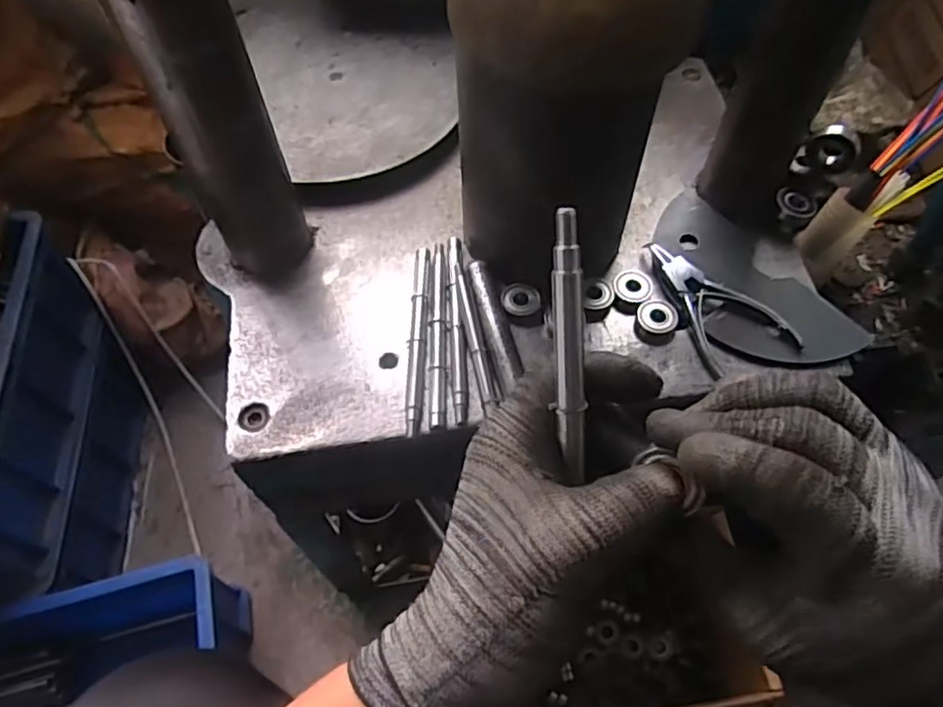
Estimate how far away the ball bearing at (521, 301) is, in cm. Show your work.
Edge pixels: (501, 302), (542, 302)
Physical span ≈ 3.2 cm
Span in pixels = 542 - 501 = 41 px
Focal length ≈ 650 px
Depth = focal length · physical span / span in pixels = 650 · 3.2 / 41 = 50.7 cm
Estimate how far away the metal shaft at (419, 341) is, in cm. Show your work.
Edge pixels: (421, 248), (412, 437)
Physical span ≈ 14.1 cm
Span in pixels = √((421 - 412)² + (437 - 248)²) = 189 px
Depth = focal length · physical span / span in pixels = 650 · 14.1 / 189 = 48.5 cm
